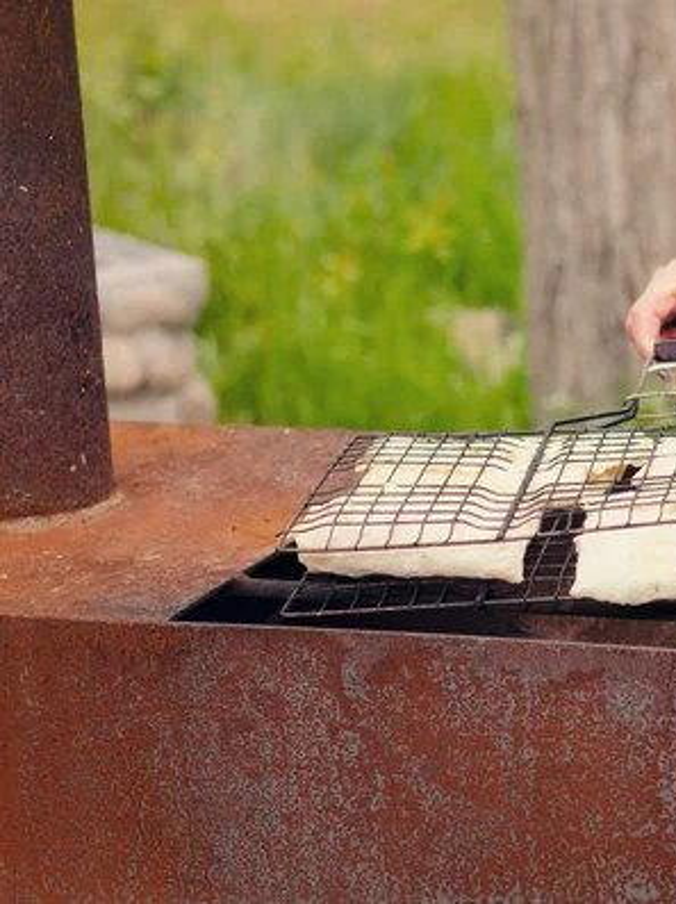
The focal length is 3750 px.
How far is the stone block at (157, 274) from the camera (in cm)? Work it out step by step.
Edge pixels: (95, 278), (209, 278)
Actual span ≈ 9.6 cm
Span in the image = 209 - 95 = 114 px
Distance = focal length × actual span / span in the image = 3750 × 9.6 / 114 = 315.8 cm
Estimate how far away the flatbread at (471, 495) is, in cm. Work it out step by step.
Edge pixels: (285, 542), (653, 439)
Actual span ≈ 21.1 cm
Span in the image = √((653 - 285)² + (542 - 439)²) = 382 px
Distance = focal length × actual span / span in the image = 3750 × 21.1 / 382 = 207.1 cm
